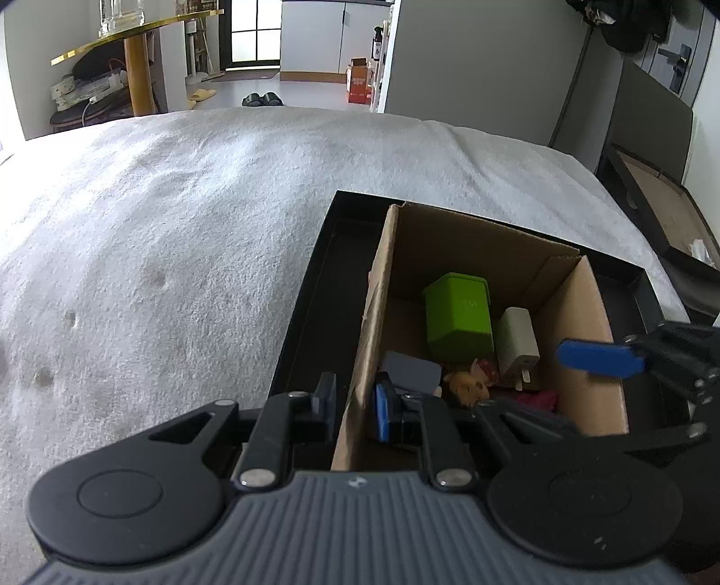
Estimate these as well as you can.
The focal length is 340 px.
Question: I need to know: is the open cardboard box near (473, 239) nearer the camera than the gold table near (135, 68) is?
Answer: Yep

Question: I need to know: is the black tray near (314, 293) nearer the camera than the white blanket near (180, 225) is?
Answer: Yep

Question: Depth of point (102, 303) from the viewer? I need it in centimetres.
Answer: 24.3

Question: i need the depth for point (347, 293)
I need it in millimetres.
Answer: 274

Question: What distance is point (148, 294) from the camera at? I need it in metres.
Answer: 0.253

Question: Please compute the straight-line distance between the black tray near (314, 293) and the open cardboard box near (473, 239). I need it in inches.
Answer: 5.1

